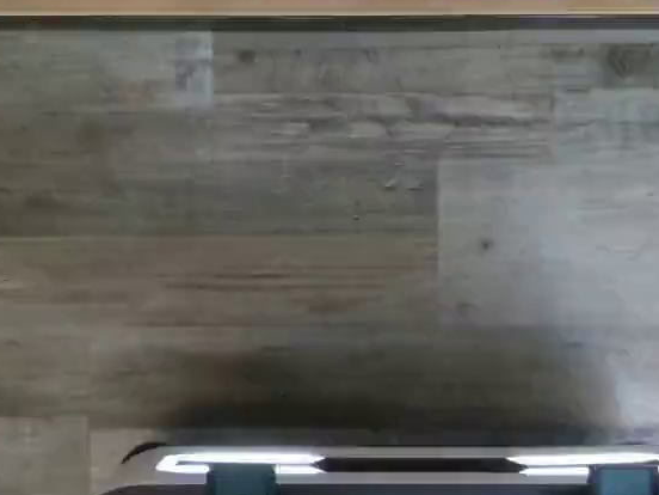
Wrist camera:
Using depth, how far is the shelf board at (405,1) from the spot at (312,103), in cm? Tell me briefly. The shelf board at (405,1) and the spot at (312,103) are 14.6 cm apart.
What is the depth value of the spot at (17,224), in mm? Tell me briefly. From the lens, the spot at (17,224) is about 800 mm away.
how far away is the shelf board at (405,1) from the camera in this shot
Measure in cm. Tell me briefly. The depth of the shelf board at (405,1) is 72.4 cm.
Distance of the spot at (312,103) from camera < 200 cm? yes
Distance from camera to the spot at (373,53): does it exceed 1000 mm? no
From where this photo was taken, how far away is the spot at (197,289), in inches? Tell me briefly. The range from the camera to the spot at (197,289) is 31.4 in.
